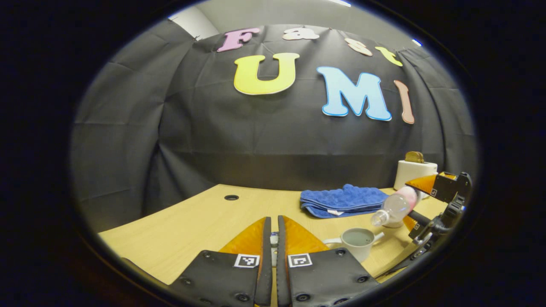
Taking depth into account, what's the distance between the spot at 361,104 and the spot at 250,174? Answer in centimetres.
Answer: about 65.2 centimeters
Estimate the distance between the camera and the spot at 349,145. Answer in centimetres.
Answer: about 54.6 centimeters
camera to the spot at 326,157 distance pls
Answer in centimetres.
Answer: about 56.1 centimeters
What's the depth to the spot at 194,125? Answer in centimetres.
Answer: about 57.8 centimeters
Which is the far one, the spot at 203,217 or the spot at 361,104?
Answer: the spot at 361,104
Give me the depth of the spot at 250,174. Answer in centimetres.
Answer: about 60.4 centimeters
